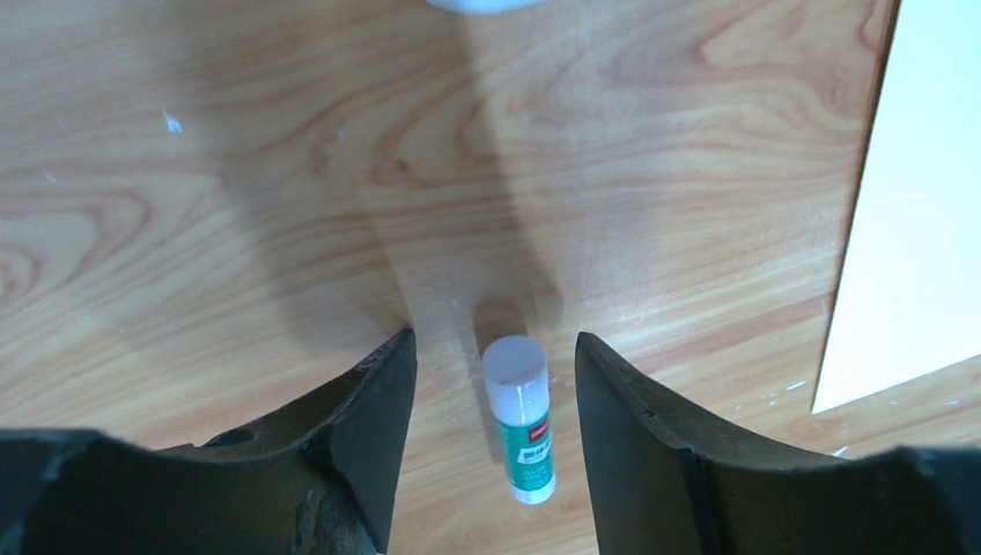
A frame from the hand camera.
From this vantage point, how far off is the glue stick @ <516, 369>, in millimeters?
approximately 150 mm
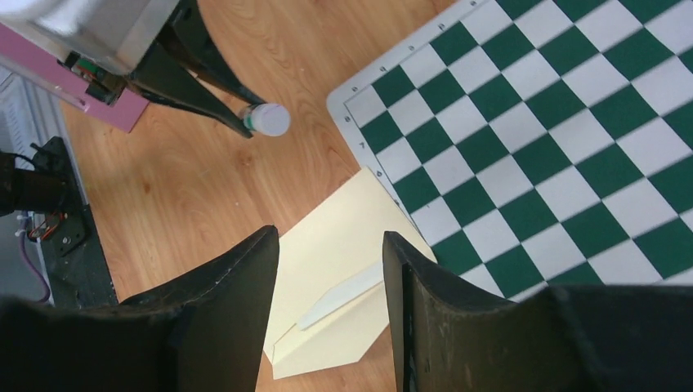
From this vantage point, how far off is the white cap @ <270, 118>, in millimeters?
approximately 212 mm
